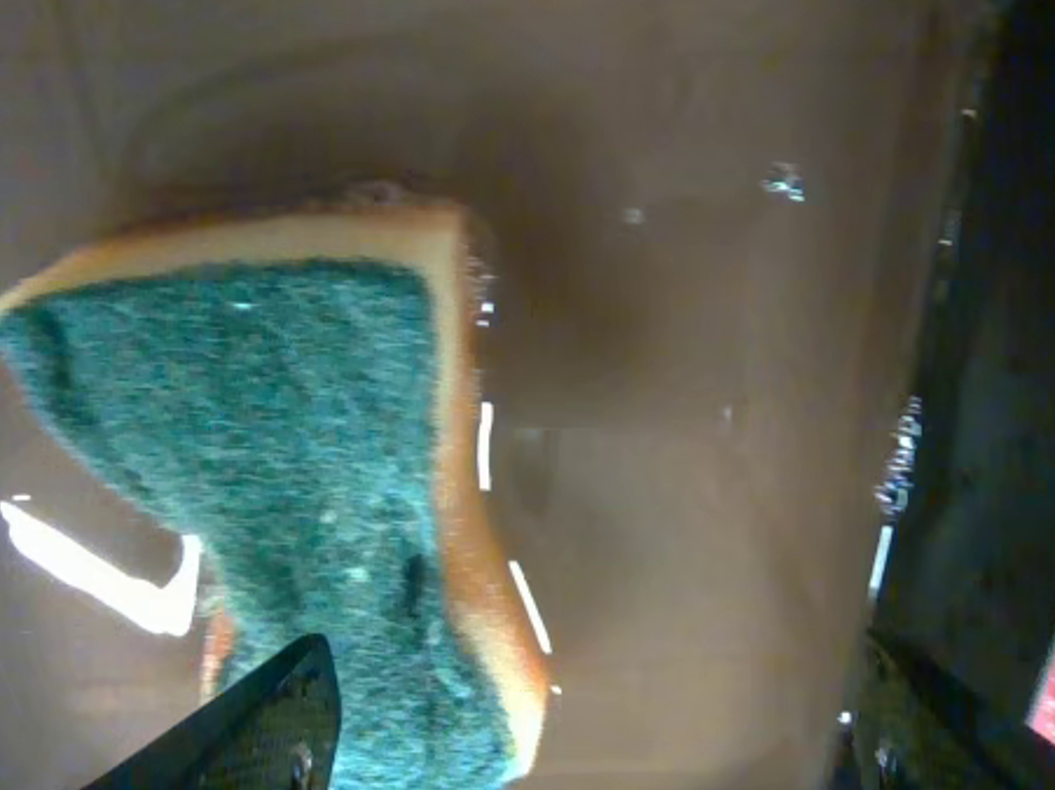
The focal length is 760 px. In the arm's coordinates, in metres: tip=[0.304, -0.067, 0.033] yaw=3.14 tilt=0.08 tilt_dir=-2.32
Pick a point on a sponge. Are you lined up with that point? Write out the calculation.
Sponge: at (272, 496)
Where the gripper would land: (585, 502)
Error right in the picture ≈ -0.046 m
Error up in the picture ≈ 0.013 m
Picture right, in the arm's axes = (cos(yaw), sin(yaw)) = (cos(3.14), sin(3.14)) = (-1.000, 0.002)
Picture up, in the arm's axes = (-sin(yaw), cos(yaw)) = (-0.002, -1.000)
Move = error right × picture right + error up × picture up = -0.046 × (-1.000, 0.002) + 0.013 × (-0.002, -1.000) = (0.046, -0.013) m
Target = tip + move = (0.304, -0.067) + (0.046, -0.013) = (0.350, -0.080) m
Distance to move = √(0.046² + (-0.013)²) = 0.048 m
Lined up (within 0.02 m)? 0.048 ≥ 0.02, so no
